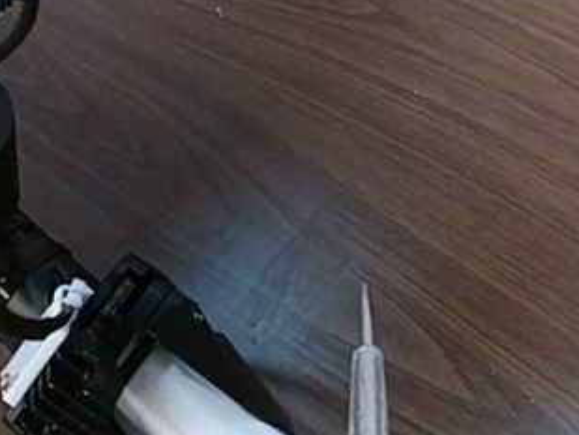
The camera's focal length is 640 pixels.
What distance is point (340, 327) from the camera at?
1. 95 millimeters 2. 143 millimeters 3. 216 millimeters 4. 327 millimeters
4. 327 millimeters
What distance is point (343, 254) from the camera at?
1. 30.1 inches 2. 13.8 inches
2. 13.8 inches
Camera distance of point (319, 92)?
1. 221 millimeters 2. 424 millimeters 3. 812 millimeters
2. 424 millimeters
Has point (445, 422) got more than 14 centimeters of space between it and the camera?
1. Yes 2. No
1. Yes
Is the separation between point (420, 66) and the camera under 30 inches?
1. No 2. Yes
2. Yes
